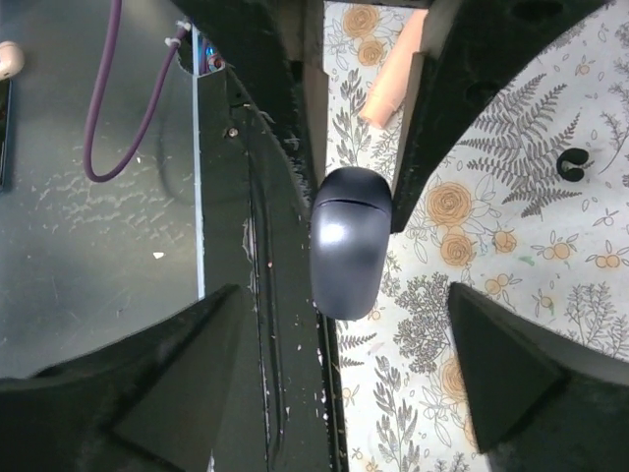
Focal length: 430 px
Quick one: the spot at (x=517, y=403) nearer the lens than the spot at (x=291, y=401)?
Yes
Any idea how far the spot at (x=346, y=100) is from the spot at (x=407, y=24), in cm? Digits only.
8.8
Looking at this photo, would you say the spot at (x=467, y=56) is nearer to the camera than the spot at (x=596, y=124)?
Yes
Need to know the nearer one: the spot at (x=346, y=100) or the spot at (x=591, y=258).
spot at (x=591, y=258)
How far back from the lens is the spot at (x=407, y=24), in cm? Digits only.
38.0
